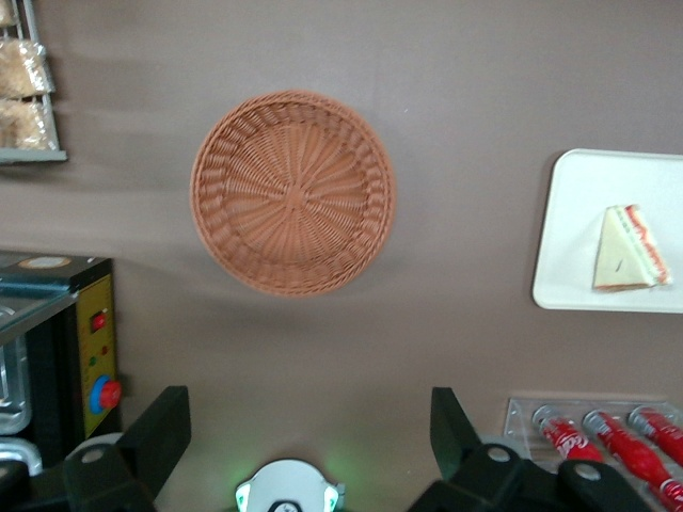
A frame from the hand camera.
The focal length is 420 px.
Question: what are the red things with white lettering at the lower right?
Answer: drink bottles

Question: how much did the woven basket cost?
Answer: can't tell from the photo

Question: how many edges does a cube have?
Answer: 12 edges

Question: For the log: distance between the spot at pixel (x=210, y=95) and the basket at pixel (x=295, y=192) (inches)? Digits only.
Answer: 7.3

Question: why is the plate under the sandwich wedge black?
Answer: It isn't black, the plate under the sandwich wedge is white.

